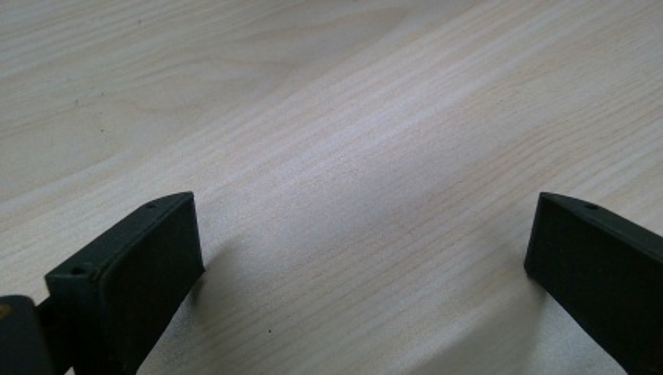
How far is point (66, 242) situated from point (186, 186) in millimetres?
42

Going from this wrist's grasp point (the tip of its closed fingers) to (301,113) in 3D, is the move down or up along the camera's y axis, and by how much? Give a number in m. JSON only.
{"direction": "up", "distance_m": 0.036}

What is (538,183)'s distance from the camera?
11.3 cm

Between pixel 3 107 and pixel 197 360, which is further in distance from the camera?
pixel 3 107

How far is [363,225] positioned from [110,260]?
70 mm

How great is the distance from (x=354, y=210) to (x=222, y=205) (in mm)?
44

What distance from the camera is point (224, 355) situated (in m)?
0.09

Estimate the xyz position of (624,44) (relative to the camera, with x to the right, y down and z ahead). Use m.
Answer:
(0.121, -0.059, 0.140)

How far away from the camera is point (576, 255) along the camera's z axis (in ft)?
0.23

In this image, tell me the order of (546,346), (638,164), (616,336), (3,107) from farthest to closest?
(3,107) → (638,164) → (546,346) → (616,336)

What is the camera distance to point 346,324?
0.316ft

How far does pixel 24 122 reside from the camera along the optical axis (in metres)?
0.13

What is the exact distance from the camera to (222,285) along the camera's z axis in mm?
102

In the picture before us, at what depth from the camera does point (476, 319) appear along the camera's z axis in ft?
0.31

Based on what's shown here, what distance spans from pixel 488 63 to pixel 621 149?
57 millimetres

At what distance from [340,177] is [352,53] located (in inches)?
2.32

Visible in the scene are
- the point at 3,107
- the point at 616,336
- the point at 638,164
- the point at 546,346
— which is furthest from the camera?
the point at 3,107

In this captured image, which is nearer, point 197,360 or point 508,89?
point 197,360

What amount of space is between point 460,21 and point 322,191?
102 mm

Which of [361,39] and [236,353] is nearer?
[236,353]

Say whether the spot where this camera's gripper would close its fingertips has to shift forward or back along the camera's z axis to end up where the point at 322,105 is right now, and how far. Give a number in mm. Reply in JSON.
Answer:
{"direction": "forward", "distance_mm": 18}

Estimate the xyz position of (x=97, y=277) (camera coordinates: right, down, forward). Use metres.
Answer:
(-0.040, 0.015, 0.057)

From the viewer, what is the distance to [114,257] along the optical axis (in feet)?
0.20

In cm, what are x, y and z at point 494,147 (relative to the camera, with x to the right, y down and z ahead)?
(5.8, -1.4, 12.0)

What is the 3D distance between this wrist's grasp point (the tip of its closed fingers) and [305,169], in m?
0.02

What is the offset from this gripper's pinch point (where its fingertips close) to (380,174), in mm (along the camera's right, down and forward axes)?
(7, -12, 4)

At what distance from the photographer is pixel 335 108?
130 millimetres
